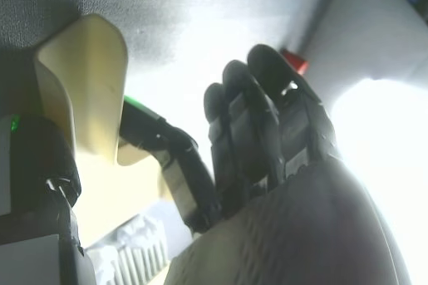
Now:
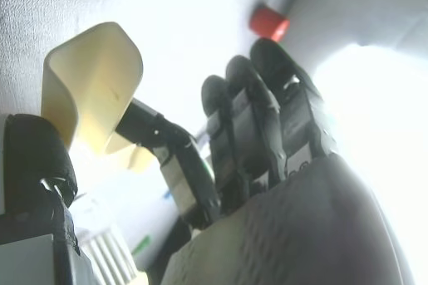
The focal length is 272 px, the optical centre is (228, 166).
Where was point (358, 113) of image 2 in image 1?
[376, 139]
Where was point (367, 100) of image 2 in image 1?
[383, 127]
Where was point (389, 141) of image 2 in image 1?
[407, 164]
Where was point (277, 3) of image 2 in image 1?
[295, 48]
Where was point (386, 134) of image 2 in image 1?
[403, 157]
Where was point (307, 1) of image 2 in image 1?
[322, 43]
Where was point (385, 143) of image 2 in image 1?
[403, 165]
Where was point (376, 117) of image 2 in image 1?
[393, 142]
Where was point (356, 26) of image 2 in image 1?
[368, 63]
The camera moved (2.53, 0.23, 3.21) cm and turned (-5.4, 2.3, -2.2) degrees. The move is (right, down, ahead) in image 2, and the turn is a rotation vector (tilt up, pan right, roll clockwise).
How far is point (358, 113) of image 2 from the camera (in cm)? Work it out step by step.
Match in image 1: (376, 139)
Lens distortion: small
Without the rotation = (376, 139) rotated by (5.4, -2.3, 2.2) degrees = (365, 119)
Disparity in x = 365 - 358 = 7 px, too small to triangulate
Estimated depth ≈ 37.0 cm
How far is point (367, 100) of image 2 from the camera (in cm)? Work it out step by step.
Match in image 1: (383, 127)
Lens distortion: small
Without the rotation = (383, 127) rotated by (5.4, -2.3, 2.2) degrees = (373, 107)
Disparity in y = 107 - 100 = 7 px, too small to triangulate
Estimated depth ≈ 35.4 cm
